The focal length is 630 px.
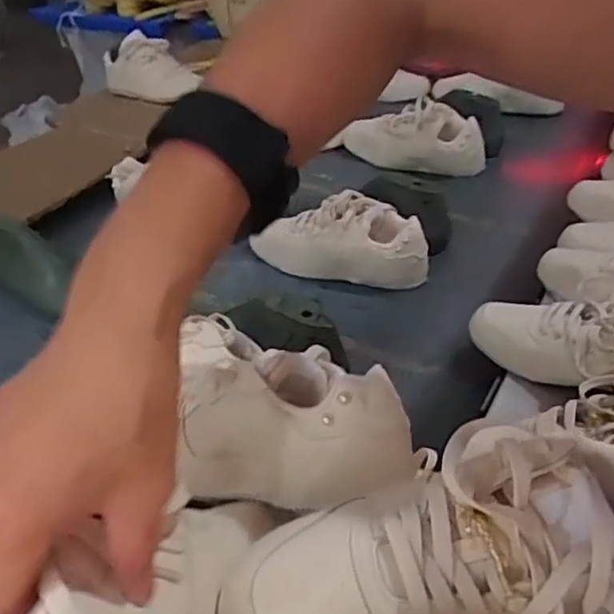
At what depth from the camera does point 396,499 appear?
31.8cm

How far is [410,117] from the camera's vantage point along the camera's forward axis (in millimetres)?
1046

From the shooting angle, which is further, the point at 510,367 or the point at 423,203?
the point at 423,203

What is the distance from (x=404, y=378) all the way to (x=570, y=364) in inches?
7.06

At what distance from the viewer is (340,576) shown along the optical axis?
293mm

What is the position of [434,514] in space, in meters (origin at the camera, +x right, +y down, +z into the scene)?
(0.062, 0.101, 0.304)

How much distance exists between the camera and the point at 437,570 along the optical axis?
0.293 m

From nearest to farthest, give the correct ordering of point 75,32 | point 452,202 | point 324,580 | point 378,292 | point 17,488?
point 17,488, point 324,580, point 378,292, point 452,202, point 75,32

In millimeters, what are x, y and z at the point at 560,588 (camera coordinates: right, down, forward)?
(115, 127, 282)

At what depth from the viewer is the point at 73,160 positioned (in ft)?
4.348

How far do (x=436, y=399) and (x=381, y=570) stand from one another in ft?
1.330

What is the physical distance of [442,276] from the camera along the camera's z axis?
0.848 metres

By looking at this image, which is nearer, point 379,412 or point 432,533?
point 432,533

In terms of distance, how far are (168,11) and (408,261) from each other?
6.596ft

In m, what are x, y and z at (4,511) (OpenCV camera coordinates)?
(-0.100, 0.068, 0.207)

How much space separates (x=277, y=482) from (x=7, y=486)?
20.1 centimetres

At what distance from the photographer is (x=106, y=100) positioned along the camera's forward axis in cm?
151.0

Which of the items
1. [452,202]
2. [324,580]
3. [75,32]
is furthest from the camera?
[75,32]

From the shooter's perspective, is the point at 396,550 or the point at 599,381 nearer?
the point at 396,550

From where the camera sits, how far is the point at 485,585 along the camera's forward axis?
294mm

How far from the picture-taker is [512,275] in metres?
0.853

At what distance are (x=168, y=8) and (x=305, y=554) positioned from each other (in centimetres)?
251.0

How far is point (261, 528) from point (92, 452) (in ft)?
0.677
